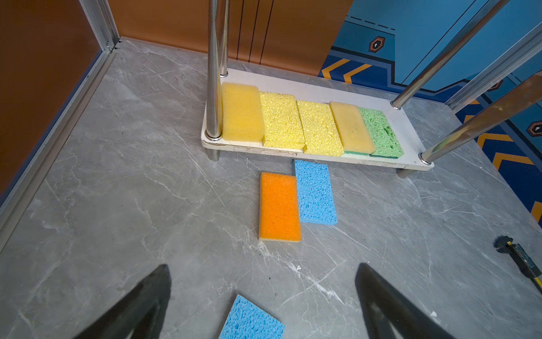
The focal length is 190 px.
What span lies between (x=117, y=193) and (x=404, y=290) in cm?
51.0

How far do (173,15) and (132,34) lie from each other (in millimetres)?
134

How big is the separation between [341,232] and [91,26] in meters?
0.70

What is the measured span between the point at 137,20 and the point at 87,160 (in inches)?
15.52

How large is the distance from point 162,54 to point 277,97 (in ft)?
1.11

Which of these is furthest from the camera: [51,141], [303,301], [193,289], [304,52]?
[304,52]

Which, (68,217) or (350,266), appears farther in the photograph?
(350,266)

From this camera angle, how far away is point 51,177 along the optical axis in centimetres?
29.3

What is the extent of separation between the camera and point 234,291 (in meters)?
0.28

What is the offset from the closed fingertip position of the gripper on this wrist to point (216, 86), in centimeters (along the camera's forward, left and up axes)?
(14.4, 5.9, 14.4)

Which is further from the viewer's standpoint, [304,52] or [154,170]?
[304,52]

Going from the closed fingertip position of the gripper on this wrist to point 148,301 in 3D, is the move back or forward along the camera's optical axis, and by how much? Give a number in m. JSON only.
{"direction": "back", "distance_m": 0.019}

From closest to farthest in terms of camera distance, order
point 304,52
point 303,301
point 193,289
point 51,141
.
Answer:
point 193,289
point 303,301
point 51,141
point 304,52

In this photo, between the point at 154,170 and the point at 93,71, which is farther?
the point at 93,71

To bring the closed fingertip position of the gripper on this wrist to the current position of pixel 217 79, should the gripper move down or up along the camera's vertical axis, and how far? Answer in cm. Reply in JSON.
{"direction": "up", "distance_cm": 15.0}

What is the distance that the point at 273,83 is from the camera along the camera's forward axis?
429 mm

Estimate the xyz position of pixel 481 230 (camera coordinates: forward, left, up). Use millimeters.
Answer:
(448, -515, -140)

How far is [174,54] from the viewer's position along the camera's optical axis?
0.50 m

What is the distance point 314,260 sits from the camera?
0.32 m

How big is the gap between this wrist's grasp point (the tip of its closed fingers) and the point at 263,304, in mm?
227

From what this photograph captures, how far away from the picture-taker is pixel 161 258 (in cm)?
27.4

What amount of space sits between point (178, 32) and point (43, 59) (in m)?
0.30

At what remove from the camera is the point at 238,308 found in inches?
10.02

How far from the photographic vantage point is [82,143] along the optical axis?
1.083 ft

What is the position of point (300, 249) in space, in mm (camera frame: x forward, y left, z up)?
(328, -64, -133)

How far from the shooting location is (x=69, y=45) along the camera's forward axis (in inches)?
14.95

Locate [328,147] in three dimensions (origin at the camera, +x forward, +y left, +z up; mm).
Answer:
(350, -119, 34)
